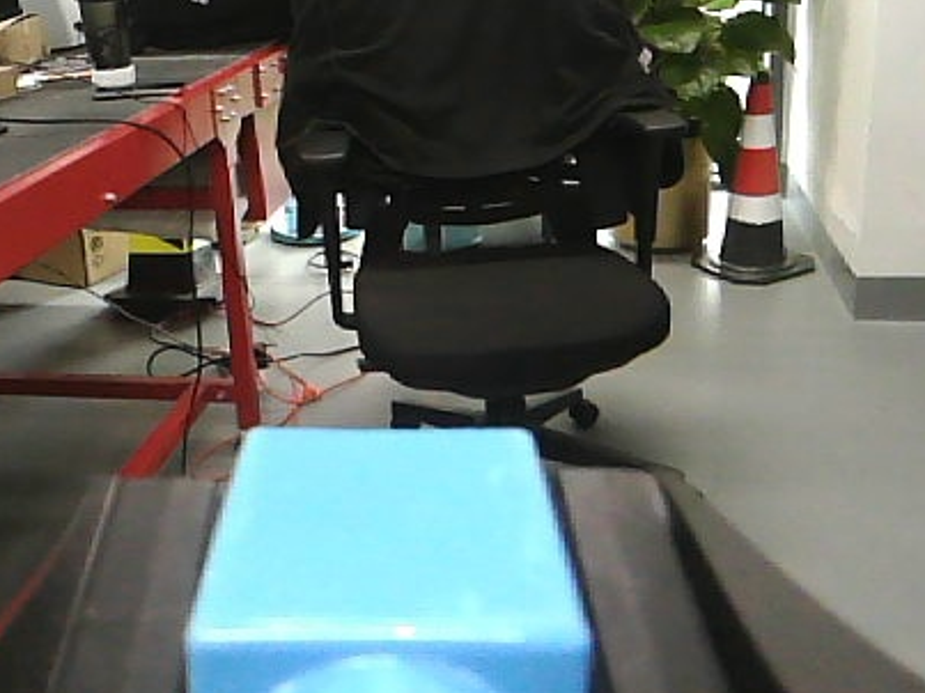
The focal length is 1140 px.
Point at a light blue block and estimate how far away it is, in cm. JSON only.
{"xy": [391, 645], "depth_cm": 7.8}
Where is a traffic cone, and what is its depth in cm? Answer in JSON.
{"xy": [754, 251], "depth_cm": 296.9}
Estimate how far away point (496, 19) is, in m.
2.043
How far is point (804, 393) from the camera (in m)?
2.351
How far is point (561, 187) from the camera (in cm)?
209.1
